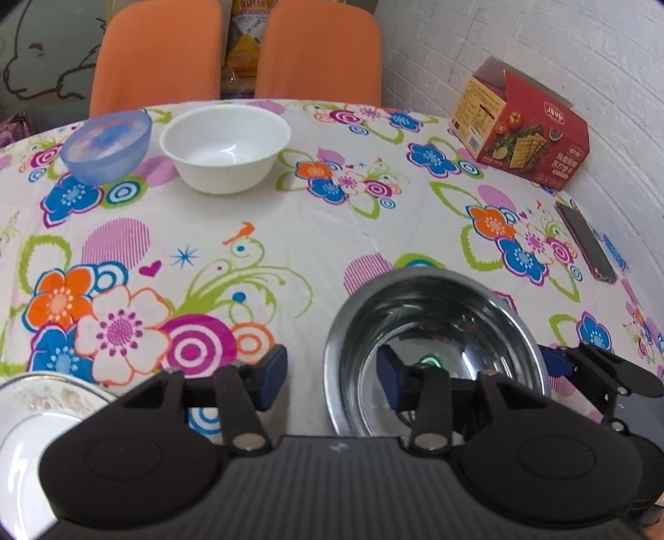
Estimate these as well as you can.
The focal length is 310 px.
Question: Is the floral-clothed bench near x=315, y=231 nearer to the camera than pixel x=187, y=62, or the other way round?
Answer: floral-clothed bench near x=315, y=231

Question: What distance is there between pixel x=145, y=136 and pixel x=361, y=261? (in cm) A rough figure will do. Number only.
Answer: 23

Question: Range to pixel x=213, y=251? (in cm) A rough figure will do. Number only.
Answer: 22

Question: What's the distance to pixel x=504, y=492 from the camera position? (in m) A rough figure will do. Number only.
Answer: 0.04

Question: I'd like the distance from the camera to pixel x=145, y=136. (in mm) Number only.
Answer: 220

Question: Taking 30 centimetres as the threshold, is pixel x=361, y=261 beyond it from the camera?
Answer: No

